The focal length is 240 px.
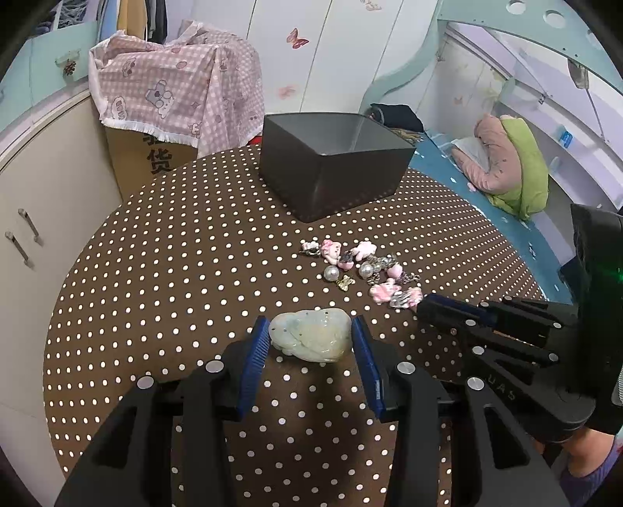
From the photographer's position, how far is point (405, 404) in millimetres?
60

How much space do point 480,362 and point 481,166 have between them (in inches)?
60.47

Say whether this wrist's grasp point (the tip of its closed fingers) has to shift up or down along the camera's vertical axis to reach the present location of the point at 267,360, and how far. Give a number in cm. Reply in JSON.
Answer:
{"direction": "down", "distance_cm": 2.4}

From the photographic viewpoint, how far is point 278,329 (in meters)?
0.119

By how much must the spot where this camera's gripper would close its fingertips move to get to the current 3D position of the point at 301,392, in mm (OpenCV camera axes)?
(-6, 41, -6)

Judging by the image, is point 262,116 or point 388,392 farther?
point 262,116

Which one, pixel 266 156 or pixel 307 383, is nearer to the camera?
pixel 307 383

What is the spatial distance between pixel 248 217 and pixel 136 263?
0.104 metres

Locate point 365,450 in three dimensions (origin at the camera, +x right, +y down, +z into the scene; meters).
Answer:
(0.031, 0.111, 0.107)

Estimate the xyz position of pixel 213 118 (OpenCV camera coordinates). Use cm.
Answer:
(-27.7, -39.9, 54.6)

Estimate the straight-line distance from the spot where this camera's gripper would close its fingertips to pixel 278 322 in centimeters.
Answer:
2.0

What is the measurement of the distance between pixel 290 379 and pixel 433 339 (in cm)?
11.2

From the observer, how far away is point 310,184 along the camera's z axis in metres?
0.183

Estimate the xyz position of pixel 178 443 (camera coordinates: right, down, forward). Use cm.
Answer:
(-7.2, 9.6, 8.5)

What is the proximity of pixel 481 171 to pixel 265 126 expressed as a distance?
1460 millimetres

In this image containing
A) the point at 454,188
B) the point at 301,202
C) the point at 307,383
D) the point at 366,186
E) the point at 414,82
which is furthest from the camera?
the point at 414,82

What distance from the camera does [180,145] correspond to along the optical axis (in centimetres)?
65.5

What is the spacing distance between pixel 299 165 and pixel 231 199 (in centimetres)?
7.5

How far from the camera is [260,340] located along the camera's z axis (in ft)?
0.329

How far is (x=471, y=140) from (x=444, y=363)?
1635 mm

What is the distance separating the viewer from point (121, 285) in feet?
0.443

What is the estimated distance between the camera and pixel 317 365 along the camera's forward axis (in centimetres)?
13.8

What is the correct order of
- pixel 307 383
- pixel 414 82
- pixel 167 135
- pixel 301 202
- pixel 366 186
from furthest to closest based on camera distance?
pixel 414 82 → pixel 167 135 → pixel 366 186 → pixel 301 202 → pixel 307 383

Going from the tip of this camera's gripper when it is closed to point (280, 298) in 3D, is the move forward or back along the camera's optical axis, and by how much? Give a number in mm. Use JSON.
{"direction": "forward", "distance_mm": 31}

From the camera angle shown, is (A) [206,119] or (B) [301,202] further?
(A) [206,119]

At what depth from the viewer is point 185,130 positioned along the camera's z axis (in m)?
0.551

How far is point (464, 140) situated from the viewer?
1.205 m
